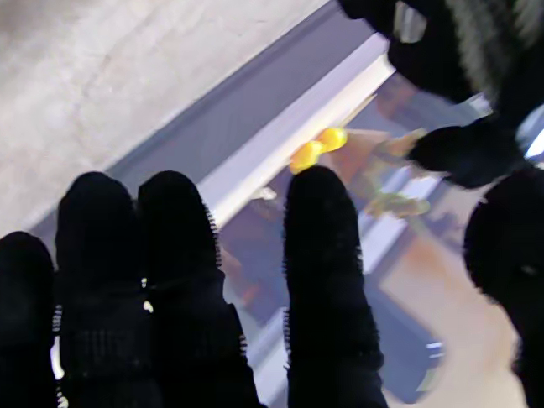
Operator: Compute the depth of the spot at column 394, row 170 in camera coordinates.
Options: 58.3cm | 28.8cm
Robot: 58.3cm
Operator: Now find how far the spot at column 169, row 160 is from the spot at column 357, row 181.
Options: 12.7cm | 22.1cm
Robot: 22.1cm
Operator: Compare the depth of the spot at column 49, row 78 and the spot at column 357, row 181. Which is farther?
Options: the spot at column 49, row 78 | the spot at column 357, row 181
Robot: the spot at column 357, row 181
Operator: how far away is the spot at column 241, row 242 from the camera in this shot
Options: 15.0cm | 8.4cm | 47.9cm | 26.8cm
Robot: 47.9cm
Operator: Determine whether the spot at column 247, row 15 is positioned at a distance of less than 30cm from the camera.
Options: No | Yes
Robot: No
